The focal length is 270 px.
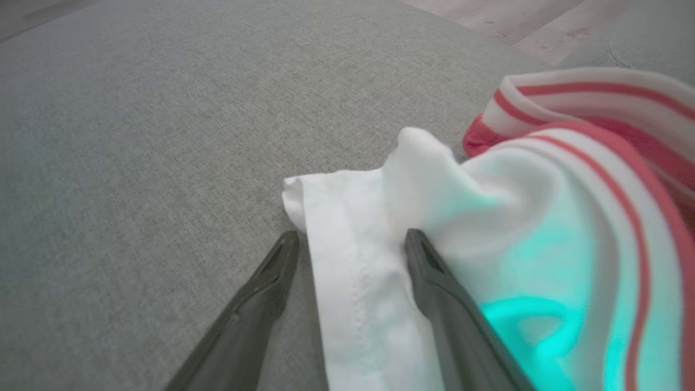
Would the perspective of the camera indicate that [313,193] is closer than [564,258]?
No

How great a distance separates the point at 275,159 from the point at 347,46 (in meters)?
0.114

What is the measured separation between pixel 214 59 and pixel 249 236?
14.3cm

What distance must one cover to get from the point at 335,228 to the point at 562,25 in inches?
56.08

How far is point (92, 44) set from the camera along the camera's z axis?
204 millimetres

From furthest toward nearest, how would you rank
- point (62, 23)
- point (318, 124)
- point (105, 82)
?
1. point (62, 23)
2. point (105, 82)
3. point (318, 124)

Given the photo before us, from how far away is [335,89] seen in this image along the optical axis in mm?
158

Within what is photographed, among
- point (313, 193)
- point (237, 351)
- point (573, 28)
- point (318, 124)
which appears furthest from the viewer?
point (573, 28)

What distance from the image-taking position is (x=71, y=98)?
164 mm

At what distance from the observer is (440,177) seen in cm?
9.5

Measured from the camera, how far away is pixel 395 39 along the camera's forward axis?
0.197m

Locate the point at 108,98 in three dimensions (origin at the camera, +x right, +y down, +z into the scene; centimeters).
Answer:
(-14.9, -7.4, 16.1)

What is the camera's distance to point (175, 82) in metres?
0.166

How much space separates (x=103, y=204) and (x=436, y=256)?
14.7 centimetres

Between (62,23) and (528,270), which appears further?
(62,23)

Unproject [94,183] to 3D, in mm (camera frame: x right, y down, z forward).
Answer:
(-124, -17, 127)

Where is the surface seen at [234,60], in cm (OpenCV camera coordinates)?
(-7.6, -10.5, 17.6)

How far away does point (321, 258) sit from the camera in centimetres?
9.7

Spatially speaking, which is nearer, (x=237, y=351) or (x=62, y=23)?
(x=237, y=351)

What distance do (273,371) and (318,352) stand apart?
1.5cm

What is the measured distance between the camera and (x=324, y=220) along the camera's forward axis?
0.106m

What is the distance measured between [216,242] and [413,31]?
212 mm

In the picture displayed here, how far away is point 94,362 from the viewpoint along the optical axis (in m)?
0.090
